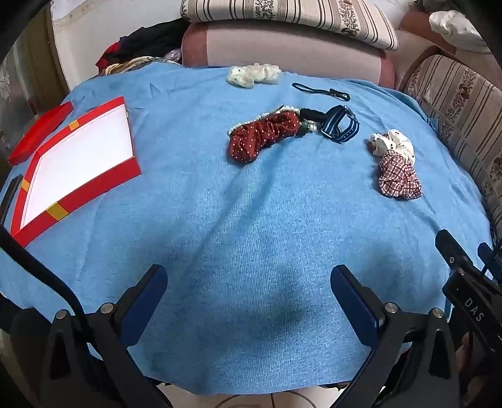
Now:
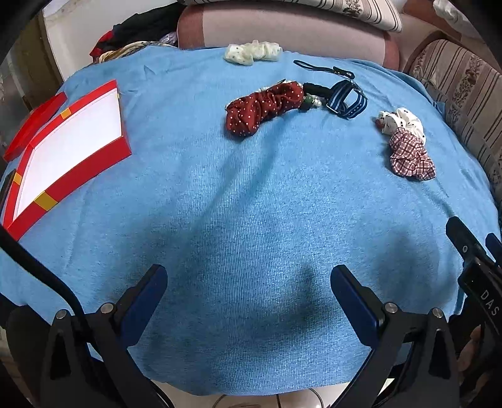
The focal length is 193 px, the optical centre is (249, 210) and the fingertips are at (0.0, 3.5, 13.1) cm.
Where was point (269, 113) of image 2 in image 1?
[268, 142]
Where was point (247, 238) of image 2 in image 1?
[247, 254]
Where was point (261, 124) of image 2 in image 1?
[260, 151]
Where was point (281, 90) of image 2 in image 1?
[279, 119]
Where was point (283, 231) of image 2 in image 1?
[278, 248]
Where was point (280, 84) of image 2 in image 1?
[278, 112]
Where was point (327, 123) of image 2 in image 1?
[321, 148]
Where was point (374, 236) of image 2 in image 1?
[360, 252]
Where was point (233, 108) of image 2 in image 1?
[236, 136]
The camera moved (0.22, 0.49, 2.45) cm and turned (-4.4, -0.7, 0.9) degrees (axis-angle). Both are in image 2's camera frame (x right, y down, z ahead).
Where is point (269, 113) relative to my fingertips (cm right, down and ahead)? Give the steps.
Match in image 1: (268, 142)
Lens distortion: too large to triangulate
Depth ≈ 18.7 cm
Right of the camera ≈ 2.2 cm
Down from the camera ≈ -10.3 cm
Offset = (right, down, depth) - fingertips = (2.2, -10.3, 18.7) - (0.0, 3.5, 13.1) = (2.2, -13.8, 5.6) cm
If I closed now, would that point be between the fingertips? no
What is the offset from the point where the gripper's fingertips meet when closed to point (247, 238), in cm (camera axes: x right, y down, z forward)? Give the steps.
Match in image 1: (247, 254)
Lens distortion: small
Corrected for the turn = (247, 254) rotated by (4.4, 0.7, -0.9) degrees = (250, 239)
Parallax in x = 250 - 247 = 3 px, too small to triangulate
Depth ≈ 14.5 cm
Right of the camera = (x - centre x) * depth / focal length = (247 - 249) * 14.5 / 193 = -0.2 cm
Down from the camera = (y - centre y) * depth / focal length = (238 - 210) * 14.5 / 193 = 2.1 cm
Offset = (right, down, depth) - fingertips = (-0.2, 2.1, 14.5) - (0.0, 3.5, 13.1) = (-0.2, -1.4, 1.4) cm
If I closed now, would that point be between the fingertips? no
